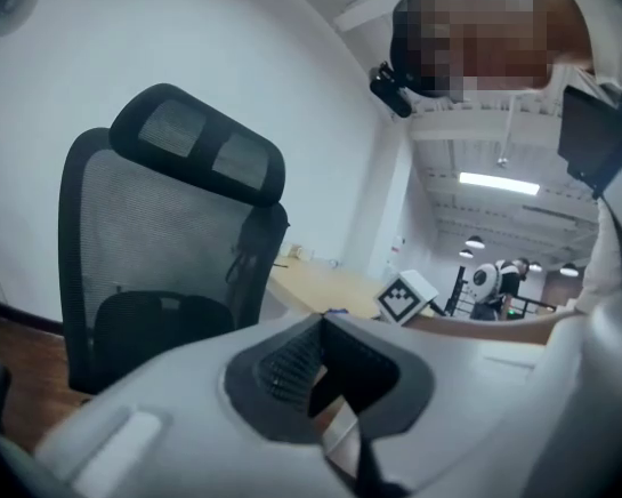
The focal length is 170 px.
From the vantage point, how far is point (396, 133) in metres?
1.572

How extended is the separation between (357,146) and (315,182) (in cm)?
65.8

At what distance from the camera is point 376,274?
190.0 centimetres

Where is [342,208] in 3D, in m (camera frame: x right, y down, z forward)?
(0.290, -0.365, 1.509)

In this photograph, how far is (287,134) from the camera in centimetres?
92.7

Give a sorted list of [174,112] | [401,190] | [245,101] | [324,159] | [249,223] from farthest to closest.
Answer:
[401,190], [324,159], [245,101], [249,223], [174,112]

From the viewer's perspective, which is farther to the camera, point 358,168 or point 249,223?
point 358,168

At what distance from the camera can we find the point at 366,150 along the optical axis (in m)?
1.535

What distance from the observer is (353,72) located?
1.063m

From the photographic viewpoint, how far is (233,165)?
11.02 inches

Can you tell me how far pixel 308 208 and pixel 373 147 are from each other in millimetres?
1112

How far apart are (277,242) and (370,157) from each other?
167.8cm

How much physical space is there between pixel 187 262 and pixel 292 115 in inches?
42.51

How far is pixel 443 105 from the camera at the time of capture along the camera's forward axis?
1.278 meters

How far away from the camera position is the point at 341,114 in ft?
3.842

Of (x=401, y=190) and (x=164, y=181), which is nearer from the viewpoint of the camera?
(x=164, y=181)

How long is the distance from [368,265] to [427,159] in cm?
233.7

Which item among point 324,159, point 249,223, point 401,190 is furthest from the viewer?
point 401,190

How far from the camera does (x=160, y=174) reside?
21.5 cm

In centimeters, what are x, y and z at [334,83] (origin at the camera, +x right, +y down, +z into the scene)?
(19.5, -132.0, 101.9)

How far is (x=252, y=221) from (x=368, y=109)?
1828 millimetres

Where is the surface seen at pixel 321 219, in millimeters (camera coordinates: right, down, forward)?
(83, -233, 1361)
